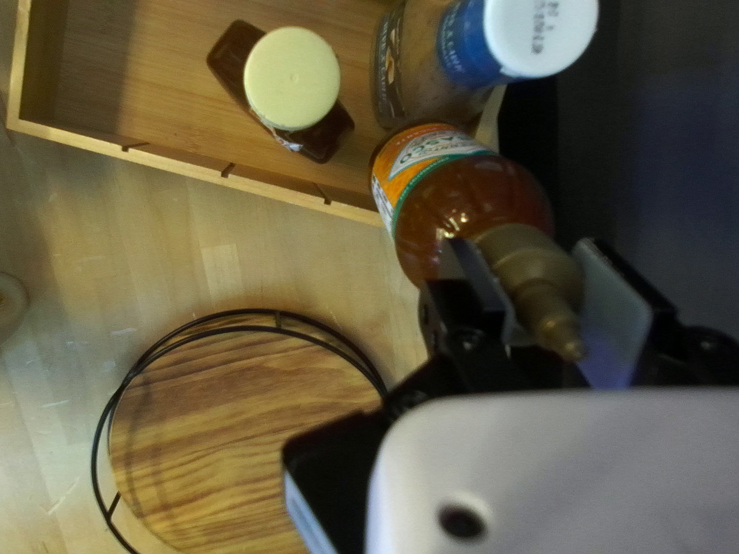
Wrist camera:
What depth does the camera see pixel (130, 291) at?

About 40.4 cm.

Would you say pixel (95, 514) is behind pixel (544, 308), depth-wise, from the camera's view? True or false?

True.

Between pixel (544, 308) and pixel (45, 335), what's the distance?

About 39.3 cm.

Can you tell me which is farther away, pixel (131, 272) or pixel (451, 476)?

Pixel (131, 272).

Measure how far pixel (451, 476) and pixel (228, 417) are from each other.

About 38.0 cm.

